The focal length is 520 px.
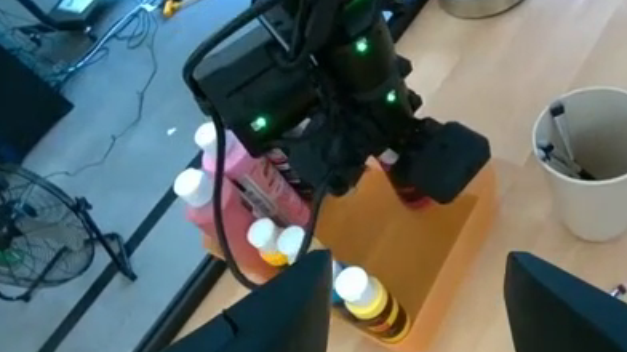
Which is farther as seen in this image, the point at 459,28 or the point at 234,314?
the point at 459,28

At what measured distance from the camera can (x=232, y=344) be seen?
0.066 metres

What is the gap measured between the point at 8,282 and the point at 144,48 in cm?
138.7

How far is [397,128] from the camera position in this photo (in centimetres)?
40.2

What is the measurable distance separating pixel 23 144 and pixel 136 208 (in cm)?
100.8

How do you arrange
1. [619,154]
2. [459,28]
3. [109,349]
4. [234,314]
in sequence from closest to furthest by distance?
[234,314] < [619,154] < [459,28] < [109,349]

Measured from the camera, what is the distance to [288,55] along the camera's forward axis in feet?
1.063

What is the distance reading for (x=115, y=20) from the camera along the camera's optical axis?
10.483ft

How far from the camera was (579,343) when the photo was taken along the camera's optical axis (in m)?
0.071

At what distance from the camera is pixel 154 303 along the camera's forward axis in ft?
5.959

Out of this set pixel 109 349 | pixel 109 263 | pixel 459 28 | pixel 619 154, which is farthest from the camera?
pixel 109 263

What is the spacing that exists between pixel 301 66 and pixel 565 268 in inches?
11.24

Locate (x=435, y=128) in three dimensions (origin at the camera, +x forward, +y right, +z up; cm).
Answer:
(41.1, 9.9, 3.8)

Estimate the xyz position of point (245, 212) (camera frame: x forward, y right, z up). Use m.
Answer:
(0.479, -0.060, -0.033)

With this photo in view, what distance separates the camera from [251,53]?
1.089 feet

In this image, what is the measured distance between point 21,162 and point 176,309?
2.556m

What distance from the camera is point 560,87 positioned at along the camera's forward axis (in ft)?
1.734

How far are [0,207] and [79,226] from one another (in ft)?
0.800

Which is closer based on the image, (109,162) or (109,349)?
(109,349)

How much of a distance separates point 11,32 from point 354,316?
3655 millimetres

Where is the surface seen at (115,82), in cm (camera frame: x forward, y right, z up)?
(280.5, -101.3, 48.4)

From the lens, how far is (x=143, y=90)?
2636mm

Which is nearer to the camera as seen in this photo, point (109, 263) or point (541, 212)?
point (541, 212)
